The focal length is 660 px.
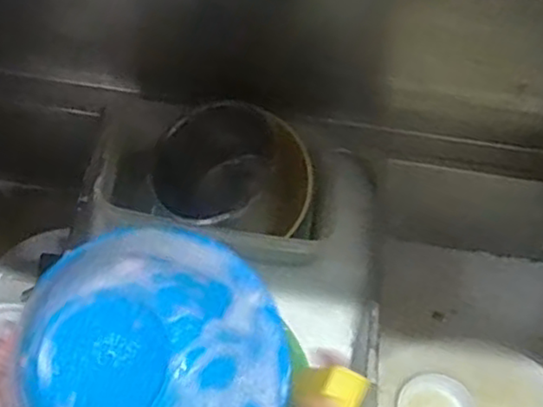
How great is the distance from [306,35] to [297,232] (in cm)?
24.2

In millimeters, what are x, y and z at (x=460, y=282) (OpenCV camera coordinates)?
(249, 112, 959)

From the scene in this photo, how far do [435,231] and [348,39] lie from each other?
302mm

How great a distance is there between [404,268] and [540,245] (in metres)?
0.169

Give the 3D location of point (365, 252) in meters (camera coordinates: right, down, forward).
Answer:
(0.094, 0.054, 0.730)

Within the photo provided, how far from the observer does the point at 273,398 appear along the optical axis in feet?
1.468

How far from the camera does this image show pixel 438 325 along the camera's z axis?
941 mm

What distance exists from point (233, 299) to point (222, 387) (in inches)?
2.48

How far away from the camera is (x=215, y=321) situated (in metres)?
0.433

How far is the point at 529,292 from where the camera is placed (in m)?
0.953

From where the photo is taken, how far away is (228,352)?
1.415 ft

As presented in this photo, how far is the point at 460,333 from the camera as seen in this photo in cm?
95.8

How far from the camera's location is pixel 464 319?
3.142 ft

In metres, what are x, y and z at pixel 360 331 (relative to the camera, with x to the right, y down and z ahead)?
(0.086, 0.132, 0.695)

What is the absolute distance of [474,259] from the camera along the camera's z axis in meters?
0.963

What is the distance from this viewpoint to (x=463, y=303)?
95.7 cm
